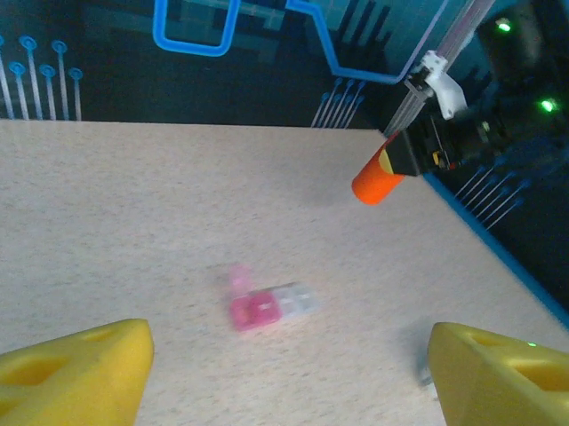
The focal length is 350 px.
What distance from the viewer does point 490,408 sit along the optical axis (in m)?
0.063

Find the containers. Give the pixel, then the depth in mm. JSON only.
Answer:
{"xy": [267, 306], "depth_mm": 441}

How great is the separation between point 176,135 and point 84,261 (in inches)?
12.33

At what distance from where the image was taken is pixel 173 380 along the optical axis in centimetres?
36.6

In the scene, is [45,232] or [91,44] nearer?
[45,232]

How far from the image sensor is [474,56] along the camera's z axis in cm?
79.0

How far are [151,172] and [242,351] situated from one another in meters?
0.325

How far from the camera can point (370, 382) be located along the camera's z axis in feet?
1.436

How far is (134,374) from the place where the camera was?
0.253ft

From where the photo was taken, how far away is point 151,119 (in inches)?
25.53

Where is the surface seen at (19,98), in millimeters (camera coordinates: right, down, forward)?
(-407, -175, 526)

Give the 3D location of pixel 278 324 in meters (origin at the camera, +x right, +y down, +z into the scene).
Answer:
(-0.008, 0.147, 0.453)

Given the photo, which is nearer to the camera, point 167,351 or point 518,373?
point 518,373

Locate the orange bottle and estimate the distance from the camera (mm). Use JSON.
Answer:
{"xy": [378, 179], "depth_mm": 484}

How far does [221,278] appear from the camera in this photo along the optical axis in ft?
1.549

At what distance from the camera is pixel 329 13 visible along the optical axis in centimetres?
65.3

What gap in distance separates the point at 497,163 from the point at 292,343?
0.640 metres

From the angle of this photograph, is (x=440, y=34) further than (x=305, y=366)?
Yes

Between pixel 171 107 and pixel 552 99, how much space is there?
0.578 meters
